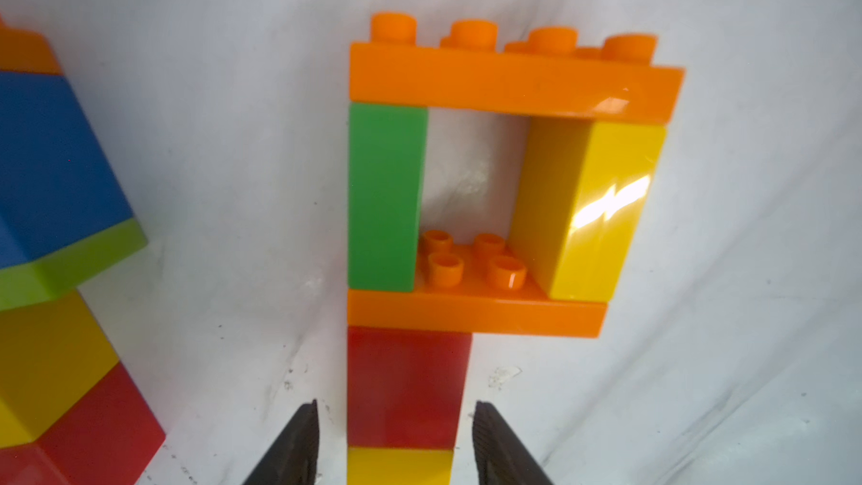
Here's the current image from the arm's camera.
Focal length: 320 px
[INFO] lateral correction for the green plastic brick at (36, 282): Left
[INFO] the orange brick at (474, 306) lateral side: Right
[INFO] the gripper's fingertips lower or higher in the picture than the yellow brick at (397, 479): Higher
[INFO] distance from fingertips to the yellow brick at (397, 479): 2 centimeters
